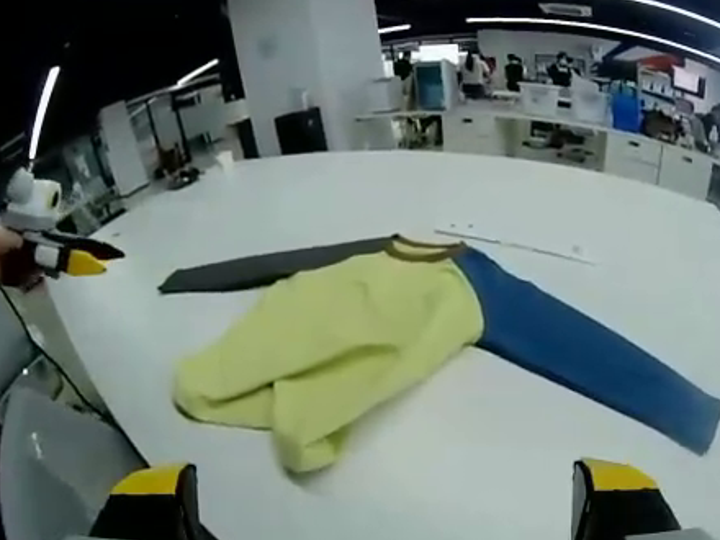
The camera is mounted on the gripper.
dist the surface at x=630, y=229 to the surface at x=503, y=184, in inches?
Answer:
13.5
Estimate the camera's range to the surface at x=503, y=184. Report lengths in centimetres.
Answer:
79.9
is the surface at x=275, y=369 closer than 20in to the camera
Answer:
Yep.
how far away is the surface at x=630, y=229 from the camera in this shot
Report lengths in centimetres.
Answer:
53.9
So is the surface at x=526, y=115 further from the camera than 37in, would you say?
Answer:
Yep.
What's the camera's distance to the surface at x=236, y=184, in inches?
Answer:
50.2
